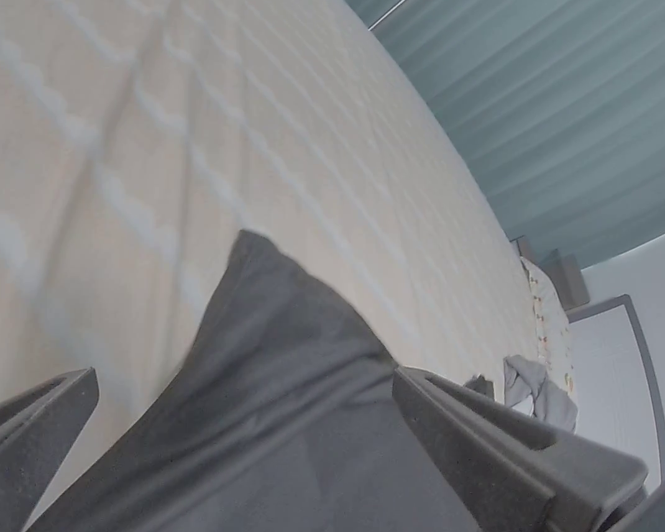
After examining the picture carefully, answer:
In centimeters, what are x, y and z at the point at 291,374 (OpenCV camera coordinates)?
(-2.5, 7.3, 21.5)

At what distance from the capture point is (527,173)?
149.2 cm

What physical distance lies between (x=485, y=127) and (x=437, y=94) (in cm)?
26.9

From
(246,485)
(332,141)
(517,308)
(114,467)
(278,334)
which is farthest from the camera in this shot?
(517,308)

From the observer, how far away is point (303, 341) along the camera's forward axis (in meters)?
0.23

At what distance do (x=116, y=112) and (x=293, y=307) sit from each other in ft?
0.61

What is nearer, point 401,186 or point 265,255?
point 265,255

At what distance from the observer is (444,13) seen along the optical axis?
109.2cm

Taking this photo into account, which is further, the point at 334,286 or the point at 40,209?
the point at 334,286

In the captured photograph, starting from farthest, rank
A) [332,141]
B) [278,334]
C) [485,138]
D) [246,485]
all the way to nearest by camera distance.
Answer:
[485,138] → [332,141] → [278,334] → [246,485]

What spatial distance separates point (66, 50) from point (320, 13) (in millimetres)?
637

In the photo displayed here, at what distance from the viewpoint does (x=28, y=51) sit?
0.12 m

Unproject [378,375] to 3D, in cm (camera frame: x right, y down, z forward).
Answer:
(4.2, 9.6, 28.8)

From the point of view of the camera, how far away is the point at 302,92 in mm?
379

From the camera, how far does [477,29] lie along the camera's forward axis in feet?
3.63

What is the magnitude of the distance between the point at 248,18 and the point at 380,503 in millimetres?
570

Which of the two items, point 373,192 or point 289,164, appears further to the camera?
point 373,192

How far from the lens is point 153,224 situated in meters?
0.17

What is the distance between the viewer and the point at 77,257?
13.3 centimetres

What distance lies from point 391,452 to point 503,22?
4.973 feet

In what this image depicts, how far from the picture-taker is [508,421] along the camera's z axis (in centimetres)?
7.1

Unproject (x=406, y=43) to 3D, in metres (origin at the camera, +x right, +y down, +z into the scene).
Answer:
(0.367, -0.920, 1.208)

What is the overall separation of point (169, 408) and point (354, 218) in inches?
10.79
